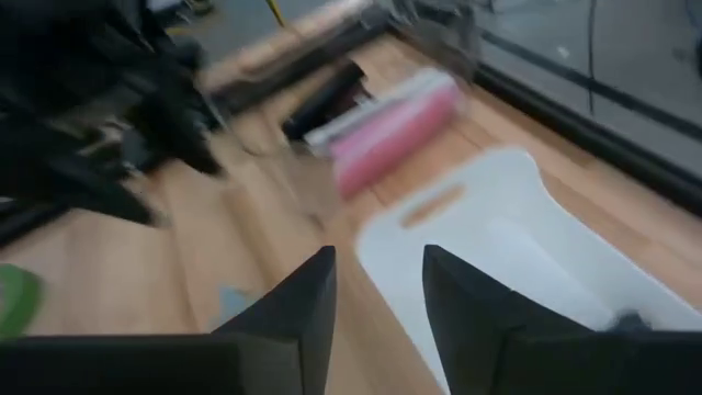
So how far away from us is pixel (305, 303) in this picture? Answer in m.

around 0.069 metres

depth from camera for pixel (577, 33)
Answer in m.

around 1.728 metres

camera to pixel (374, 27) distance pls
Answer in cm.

around 53.2 centimetres

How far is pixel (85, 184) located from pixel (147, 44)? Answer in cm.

around 10.7 centimetres

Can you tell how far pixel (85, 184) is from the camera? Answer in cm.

around 19.3 centimetres

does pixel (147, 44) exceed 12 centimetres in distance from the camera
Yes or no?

yes

